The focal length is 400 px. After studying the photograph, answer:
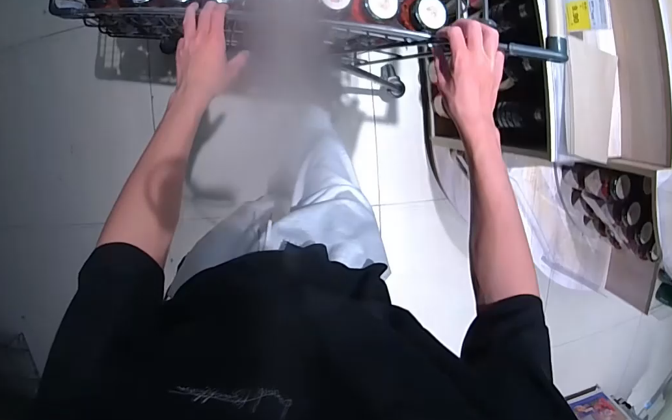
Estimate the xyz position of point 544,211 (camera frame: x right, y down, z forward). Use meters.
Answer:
(0.523, 0.013, 0.906)

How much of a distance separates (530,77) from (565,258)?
489 mm

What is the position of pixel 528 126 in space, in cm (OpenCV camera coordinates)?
(42.1, -16.7, 78.1)

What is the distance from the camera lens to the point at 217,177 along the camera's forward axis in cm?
147.9

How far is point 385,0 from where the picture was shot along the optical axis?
1.733 feet

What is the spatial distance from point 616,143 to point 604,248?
0.42 m

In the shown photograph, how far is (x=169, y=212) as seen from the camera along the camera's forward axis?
0.38 metres

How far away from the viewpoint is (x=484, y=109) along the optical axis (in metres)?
0.47

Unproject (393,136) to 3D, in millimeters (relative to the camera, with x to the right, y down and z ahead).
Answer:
(216, -268, 1465)

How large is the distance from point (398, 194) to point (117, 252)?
1.26 meters

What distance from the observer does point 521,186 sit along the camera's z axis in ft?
2.89

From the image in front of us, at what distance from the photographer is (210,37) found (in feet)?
1.60

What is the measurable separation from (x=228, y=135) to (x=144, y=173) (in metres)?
1.06

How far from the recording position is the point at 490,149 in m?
0.46

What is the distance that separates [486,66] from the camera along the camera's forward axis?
46.1 centimetres

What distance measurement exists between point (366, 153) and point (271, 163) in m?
0.37

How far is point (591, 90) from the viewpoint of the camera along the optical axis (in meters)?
0.65
